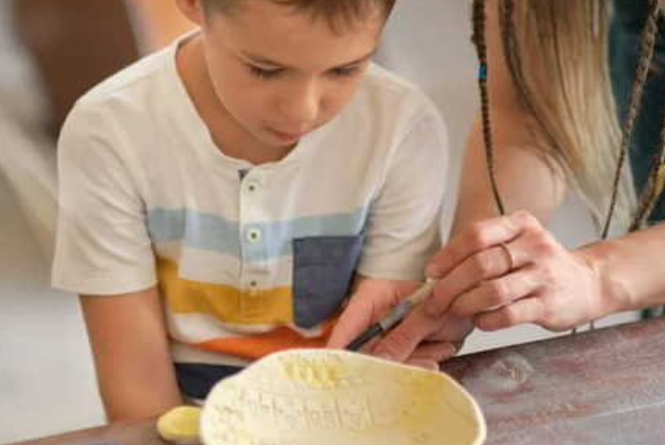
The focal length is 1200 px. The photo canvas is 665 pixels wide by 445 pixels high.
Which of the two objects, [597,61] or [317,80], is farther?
[597,61]

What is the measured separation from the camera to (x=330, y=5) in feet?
3.56

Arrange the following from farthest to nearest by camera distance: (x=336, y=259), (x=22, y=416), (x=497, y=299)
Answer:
(x=22, y=416) > (x=336, y=259) > (x=497, y=299)

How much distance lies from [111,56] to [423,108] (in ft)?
6.00

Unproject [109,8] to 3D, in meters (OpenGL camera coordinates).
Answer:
(-0.55, 0.52, -2.96)

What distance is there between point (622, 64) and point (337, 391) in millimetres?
873

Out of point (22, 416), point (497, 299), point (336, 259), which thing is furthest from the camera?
point (22, 416)

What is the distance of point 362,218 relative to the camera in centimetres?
130

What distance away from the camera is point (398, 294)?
4.05 feet

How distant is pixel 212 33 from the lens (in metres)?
1.16

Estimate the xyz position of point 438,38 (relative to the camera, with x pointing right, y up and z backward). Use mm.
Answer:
(326, 564, -3669)

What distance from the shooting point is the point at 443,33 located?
145 inches

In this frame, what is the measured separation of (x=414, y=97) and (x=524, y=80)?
0.68 feet

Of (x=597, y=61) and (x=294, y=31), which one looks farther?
(x=597, y=61)

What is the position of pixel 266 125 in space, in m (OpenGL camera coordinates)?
(-0.06, 0.09, -1.17)

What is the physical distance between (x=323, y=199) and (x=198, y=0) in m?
0.25

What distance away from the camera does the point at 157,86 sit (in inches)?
49.5

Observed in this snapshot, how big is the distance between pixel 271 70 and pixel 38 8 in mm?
2127

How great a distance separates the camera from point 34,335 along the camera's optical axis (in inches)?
95.7

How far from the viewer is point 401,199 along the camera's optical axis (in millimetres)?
1304

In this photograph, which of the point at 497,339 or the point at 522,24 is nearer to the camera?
the point at 522,24

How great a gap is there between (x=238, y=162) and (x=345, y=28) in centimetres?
21

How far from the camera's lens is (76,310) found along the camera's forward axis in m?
2.51
